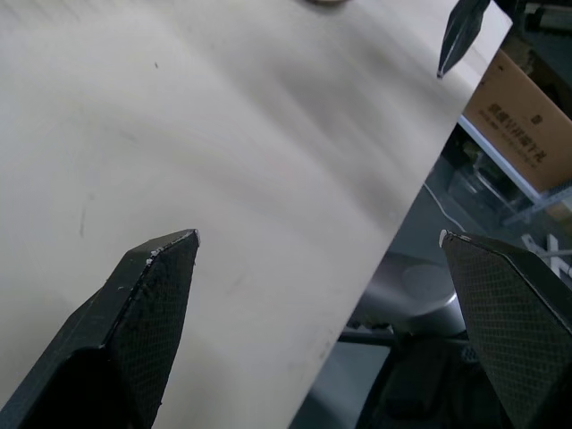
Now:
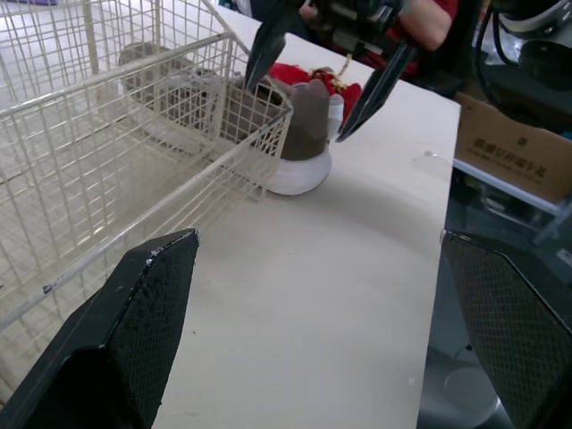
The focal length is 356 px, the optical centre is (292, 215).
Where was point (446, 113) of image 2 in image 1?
[496, 21]
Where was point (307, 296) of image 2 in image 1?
[302, 91]
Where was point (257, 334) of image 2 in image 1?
[234, 96]
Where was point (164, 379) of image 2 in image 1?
on the gripper
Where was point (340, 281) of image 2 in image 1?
[344, 97]
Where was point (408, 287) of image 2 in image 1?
[414, 137]
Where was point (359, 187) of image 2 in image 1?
[389, 32]
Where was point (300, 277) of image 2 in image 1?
[300, 73]
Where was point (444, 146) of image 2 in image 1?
[485, 46]
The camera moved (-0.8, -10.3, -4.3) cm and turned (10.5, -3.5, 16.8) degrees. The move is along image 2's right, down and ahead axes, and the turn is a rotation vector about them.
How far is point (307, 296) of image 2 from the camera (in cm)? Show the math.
Match in image 1: (302, 91)
Lens distortion: small
Without the rotation = (302, 91) rotated by (-10.5, 3.5, -16.8) degrees = (297, 159)
Disparity in y = 159 - 296 = -137 px
Pixels from centre = 159 - 215 = -56 px
Depth = (focal length * move down - pixels from centre * move ahead) / disparity = (356 * (-10.3) - (-56) * (-4.3)) / (-137) = (-3666.8 - 240.8) / (-137) = -3907.6 / (-137) = 28.5 cm
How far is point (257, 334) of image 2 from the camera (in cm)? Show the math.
Match in image 1: (234, 96)
Lens distortion: small
Without the rotation = (234, 96) rotated by (-10.5, 3.5, -16.8) degrees = (237, 182)
Disparity in y = 182 - 334 = -152 px
Pixels from centre = 182 - 215 = -33 px
Depth = (focal length * move down - pixels from centre * move ahead) / disparity = (356 * (-10.3) - (-33) * (-4.3)) / (-152) = (-3666.8 - 141.9) / (-152) = -3808.7 / (-152) = 25.1 cm
